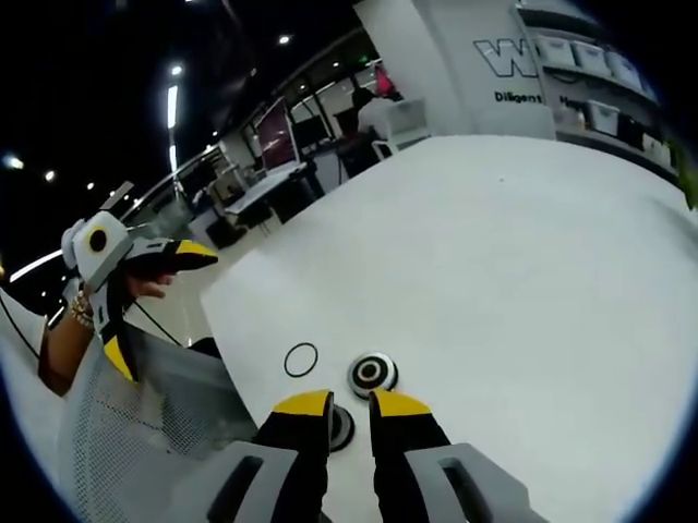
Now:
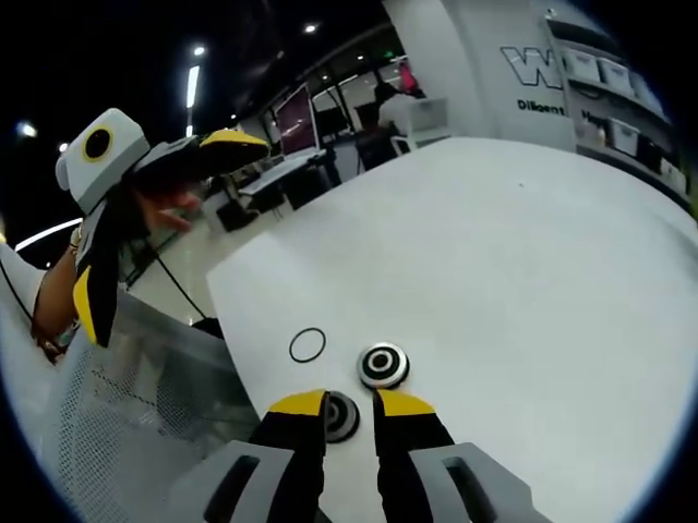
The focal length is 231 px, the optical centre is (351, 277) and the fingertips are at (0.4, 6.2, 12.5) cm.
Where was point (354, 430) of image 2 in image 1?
[349, 439]
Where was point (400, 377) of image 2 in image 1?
[389, 385]
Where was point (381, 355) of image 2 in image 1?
[369, 365]
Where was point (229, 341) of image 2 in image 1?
[226, 360]
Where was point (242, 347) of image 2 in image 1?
[239, 365]
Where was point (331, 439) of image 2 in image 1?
[328, 448]
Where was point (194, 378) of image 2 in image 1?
[197, 400]
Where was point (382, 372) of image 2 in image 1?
[371, 381]
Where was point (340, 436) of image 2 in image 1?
[336, 445]
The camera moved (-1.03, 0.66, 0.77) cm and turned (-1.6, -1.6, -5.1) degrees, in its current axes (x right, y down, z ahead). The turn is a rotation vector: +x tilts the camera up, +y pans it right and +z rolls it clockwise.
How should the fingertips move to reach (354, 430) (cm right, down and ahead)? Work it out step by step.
In image 1: (349, 439)
Lens distortion: too large to triangulate
Estimated depth: about 15.3 cm
Right of the camera: about 0.2 cm
Down from the camera: about 12.1 cm
From the fingertips = (right, down, depth) - fingertips = (0.2, 12.1, 15.3) - (0.4, 6.2, 12.5) = (-0.2, 5.9, 2.8) cm
Would the fingertips close on that exact spot? no
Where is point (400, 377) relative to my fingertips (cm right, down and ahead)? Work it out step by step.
In image 1: (389, 385)
Lens distortion: too large to triangulate
Estimated depth: about 16.5 cm
Right of the camera: about 3.8 cm
Down from the camera: about 7.8 cm
From the fingertips = (right, down, depth) - fingertips = (3.8, 7.8, 16.5) - (0.4, 6.2, 12.5) = (3.4, 1.6, 4.0) cm
Would the fingertips close on that exact spot? no
